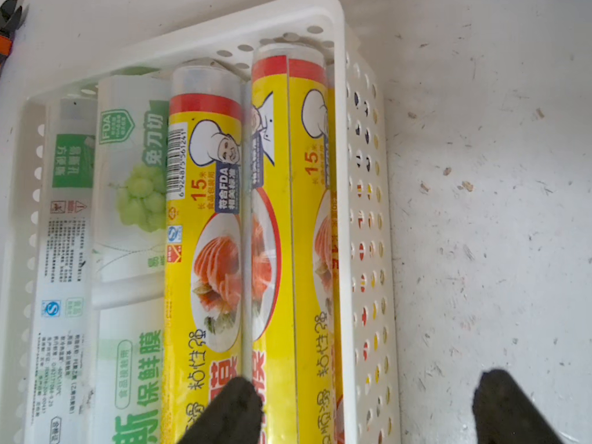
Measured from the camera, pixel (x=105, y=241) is 25.5 centimetres away.
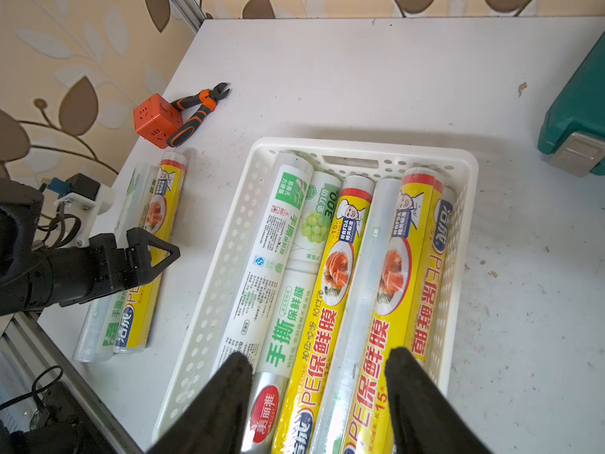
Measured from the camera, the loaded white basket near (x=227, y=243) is 31.3 centimetres away.
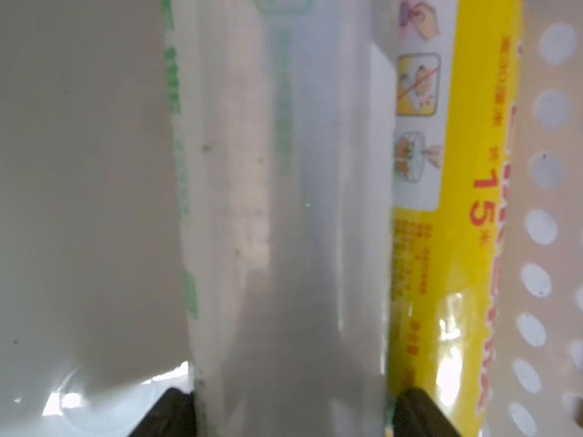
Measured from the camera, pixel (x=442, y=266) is 8.5 centimetres away.
